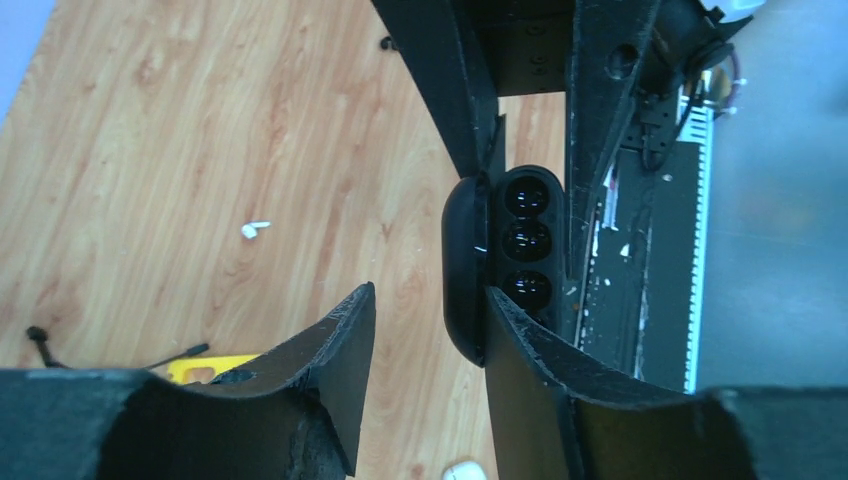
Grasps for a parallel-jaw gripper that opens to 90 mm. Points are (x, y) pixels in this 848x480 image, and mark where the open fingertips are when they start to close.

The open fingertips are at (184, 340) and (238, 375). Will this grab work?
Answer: Yes

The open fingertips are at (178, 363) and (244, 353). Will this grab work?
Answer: No

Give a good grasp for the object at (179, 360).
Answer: [[203, 333], [210, 380]]

